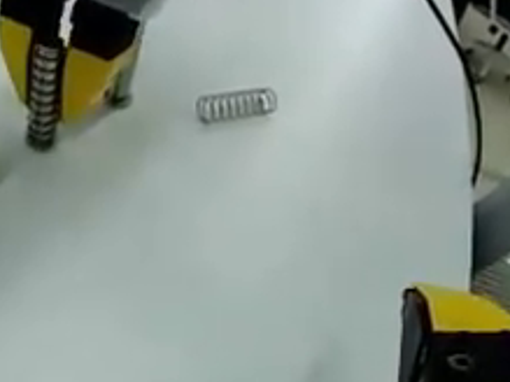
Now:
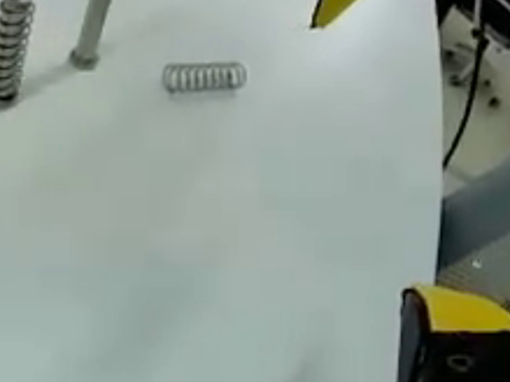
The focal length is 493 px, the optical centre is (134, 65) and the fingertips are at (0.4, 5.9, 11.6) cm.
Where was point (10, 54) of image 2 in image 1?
[49, 100]
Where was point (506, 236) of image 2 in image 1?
out of view
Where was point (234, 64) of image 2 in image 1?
[264, 89]
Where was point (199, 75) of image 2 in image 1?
[231, 104]
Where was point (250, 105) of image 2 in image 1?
[280, 129]
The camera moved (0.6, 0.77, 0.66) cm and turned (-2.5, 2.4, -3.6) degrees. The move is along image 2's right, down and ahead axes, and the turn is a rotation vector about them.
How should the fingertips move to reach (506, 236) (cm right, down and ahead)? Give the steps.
In image 1: out of view, so can't triangulate
Depth ~ 22.0 cm
Right of the camera ~ 22.3 cm
Down from the camera ~ 10.3 cm
From the fingertips = (right, down, depth) - fingertips = (22.3, 10.3, 22.0) - (0.4, 5.9, 11.6) = (21.9, 4.4, 10.4) cm
Is that point where the fingertips would close? no
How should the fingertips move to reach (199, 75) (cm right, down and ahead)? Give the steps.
In image 1: (231, 104)
Lens distortion: small
Corrected for the turn = (231, 104) rotated by (2.5, -2.4, 3.6) degrees = (208, 88)
Shift in y = 88 - 75 = 13 px
Pixels from centre = 88 - 65 = 23 px
Depth = (focal length * move down - pixels from centre * move ahead) / shift = (493 * 0.77 - 23 * 0.66) / 13 = (379.61 - 15.18) / 13 = 364.43 / 13 = 28.0 cm
Right of the camera = (x - centre x) * depth / focal length = (199 - 134) * 28.0 / 493 = 3.7 cm
Down from the camera = (y - centre y) * depth / focal length = (75 - 65) * 28.0 / 493 = 0.6 cm
From the fingertips = (right, down, depth) - fingertips = (3.7, 0.6, 28.0) - (0.4, 5.9, 11.6) = (3.3, -5.3, 16.4) cm
Is that point where the fingertips would close? no
